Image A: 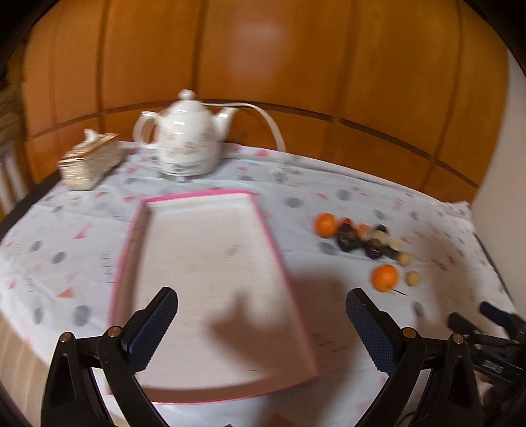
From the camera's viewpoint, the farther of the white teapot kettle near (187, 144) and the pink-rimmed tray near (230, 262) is the white teapot kettle.
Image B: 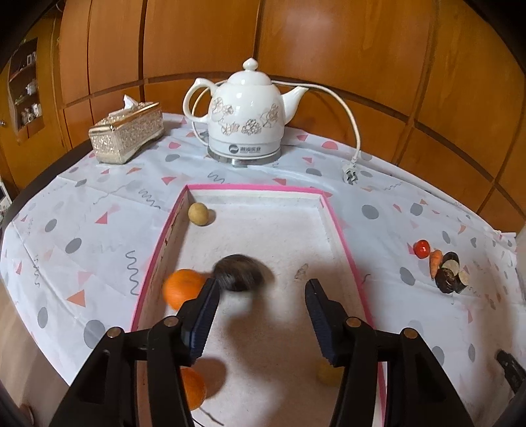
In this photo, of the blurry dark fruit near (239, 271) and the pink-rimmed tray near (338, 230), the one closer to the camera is the blurry dark fruit.
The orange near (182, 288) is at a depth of 14.2 centimeters.
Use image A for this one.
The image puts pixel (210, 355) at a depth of 16.1 centimeters.
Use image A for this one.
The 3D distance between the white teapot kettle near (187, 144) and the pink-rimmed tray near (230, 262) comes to 26.1 centimeters.
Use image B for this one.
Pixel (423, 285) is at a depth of 19.9 centimeters.
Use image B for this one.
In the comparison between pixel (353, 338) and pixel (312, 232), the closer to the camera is pixel (353, 338).
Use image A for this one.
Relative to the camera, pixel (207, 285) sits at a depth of 22.4 centimeters.
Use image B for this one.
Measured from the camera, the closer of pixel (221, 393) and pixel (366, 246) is pixel (221, 393).
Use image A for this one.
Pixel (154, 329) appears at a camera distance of 7.6 centimeters.
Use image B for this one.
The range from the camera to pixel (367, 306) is 14.8 centimeters.
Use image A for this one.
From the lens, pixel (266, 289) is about 22.8 centimeters away.
